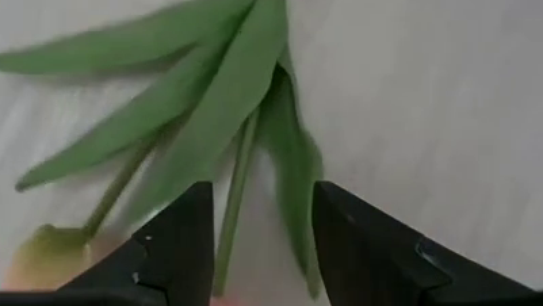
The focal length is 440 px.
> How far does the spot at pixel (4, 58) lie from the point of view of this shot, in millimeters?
152mm
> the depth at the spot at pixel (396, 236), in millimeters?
78mm
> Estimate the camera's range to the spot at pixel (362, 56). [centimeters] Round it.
16cm
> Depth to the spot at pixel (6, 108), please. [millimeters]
156mm
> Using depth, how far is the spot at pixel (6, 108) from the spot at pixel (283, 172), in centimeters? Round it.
11cm
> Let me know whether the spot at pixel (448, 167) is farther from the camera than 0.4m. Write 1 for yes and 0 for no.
0
